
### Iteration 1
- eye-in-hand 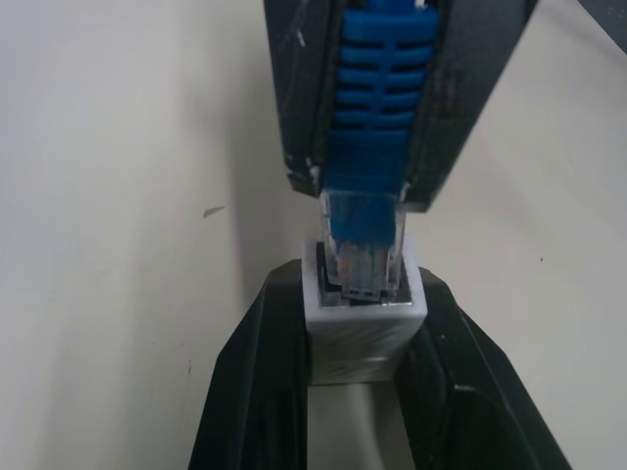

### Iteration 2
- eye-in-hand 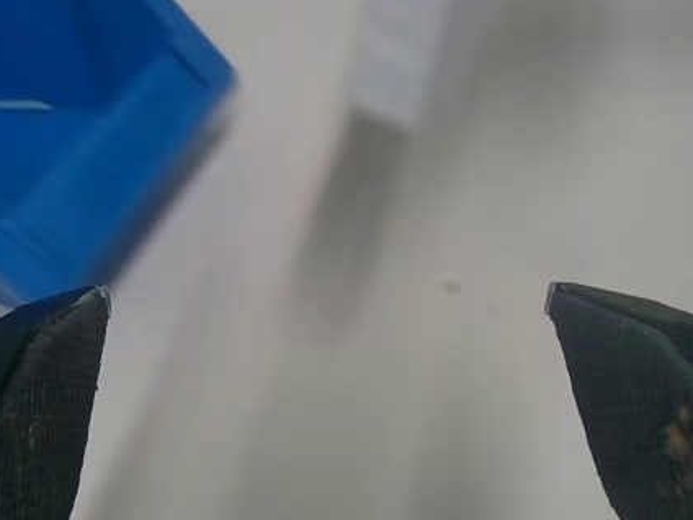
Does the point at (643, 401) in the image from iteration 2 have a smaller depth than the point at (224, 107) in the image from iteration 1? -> yes
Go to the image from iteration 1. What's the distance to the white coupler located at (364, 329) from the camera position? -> 2.6 inches
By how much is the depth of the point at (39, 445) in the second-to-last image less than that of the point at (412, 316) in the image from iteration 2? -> 4.9 inches
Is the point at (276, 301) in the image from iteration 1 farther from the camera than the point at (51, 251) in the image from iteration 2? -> no
